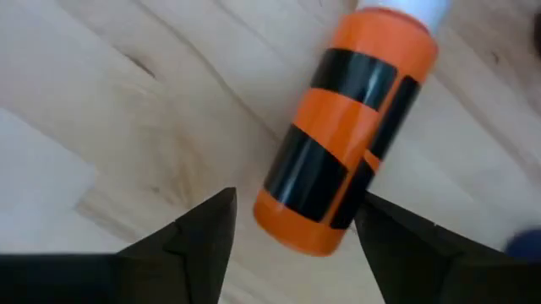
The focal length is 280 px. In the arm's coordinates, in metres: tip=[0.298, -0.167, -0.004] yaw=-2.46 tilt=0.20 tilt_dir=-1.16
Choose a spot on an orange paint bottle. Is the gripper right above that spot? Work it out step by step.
Orange paint bottle: at (337, 134)
Spot straight below the gripper: (298, 200)
Offset right in the image ≈ 0.006 m
Offset up in the image ≈ 0.028 m
Image right, in the arm's axes = (cos(yaw), sin(yaw)) = (cos(-2.46), sin(-2.46)) = (-0.777, -0.630)
Image up, in the arm's axes = (-sin(yaw), cos(yaw)) = (0.630, -0.777)
Move = offset right * image right + offset up * image up = 0.006 * (-0.777, -0.630) + 0.028 * (0.630, -0.777) = (0.013, -0.026) m
Target = tip + move = (0.298, -0.167) + (0.013, -0.026) = (0.311, -0.193) m
Distance to move = sqrt(0.013^2 + (-0.026)^2) = 0.029 m
Lined up (within 0.02 m)? 0.029 >= 0.02, so no
